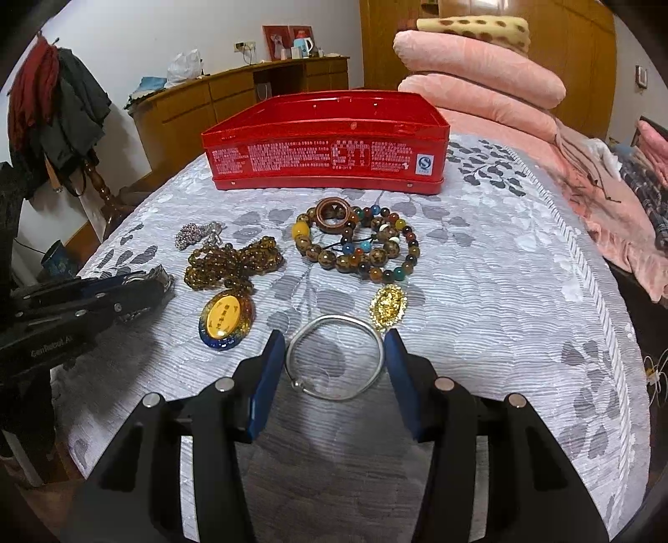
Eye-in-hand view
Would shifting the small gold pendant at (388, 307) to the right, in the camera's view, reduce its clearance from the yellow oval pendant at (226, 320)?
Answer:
no
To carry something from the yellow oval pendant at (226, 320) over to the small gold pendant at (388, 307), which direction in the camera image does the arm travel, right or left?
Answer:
right
